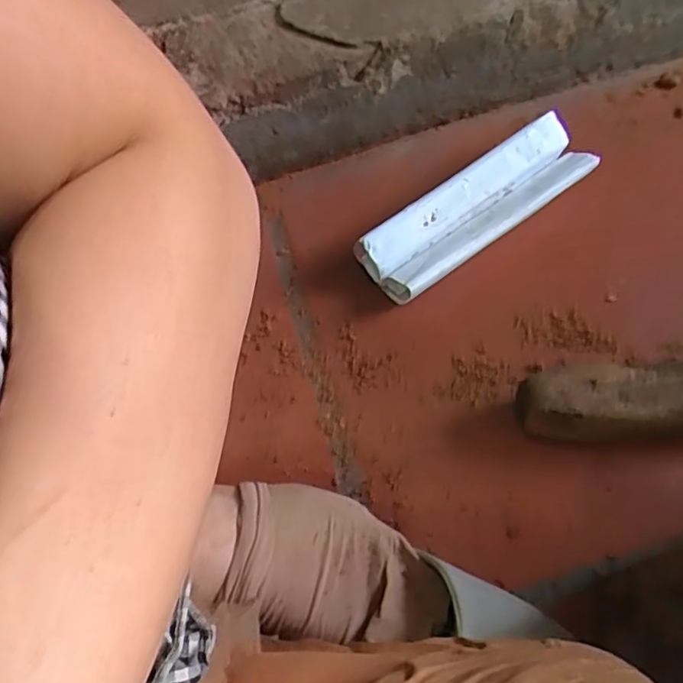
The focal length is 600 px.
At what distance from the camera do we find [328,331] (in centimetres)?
49.2

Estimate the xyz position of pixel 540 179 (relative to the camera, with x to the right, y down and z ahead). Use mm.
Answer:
(175, -142, 529)

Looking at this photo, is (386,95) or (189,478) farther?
(386,95)

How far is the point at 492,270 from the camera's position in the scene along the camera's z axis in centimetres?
52.4

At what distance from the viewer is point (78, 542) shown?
13.5 cm

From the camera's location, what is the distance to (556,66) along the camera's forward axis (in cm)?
61.3

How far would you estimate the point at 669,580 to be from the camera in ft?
0.971

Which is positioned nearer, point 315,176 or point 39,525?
point 39,525

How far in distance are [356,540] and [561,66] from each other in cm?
52.1

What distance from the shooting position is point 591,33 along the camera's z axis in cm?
59.5

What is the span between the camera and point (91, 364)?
0.137 metres

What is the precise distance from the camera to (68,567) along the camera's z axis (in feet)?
0.439

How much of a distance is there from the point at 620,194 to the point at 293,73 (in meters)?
0.319

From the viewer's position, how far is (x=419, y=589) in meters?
0.355

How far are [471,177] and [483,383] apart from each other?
0.180 metres

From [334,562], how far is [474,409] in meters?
0.161

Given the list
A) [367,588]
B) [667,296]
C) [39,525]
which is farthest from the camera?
[667,296]

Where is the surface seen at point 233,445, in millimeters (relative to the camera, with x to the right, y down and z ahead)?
(-79, 76, 441)

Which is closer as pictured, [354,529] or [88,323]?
[88,323]

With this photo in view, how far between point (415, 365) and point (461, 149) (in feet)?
0.929

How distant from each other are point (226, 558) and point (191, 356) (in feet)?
0.704

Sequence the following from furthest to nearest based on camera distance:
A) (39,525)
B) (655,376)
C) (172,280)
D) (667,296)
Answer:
(667,296), (655,376), (172,280), (39,525)

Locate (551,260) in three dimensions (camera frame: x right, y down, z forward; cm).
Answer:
(18.9, -7.3, 54.2)
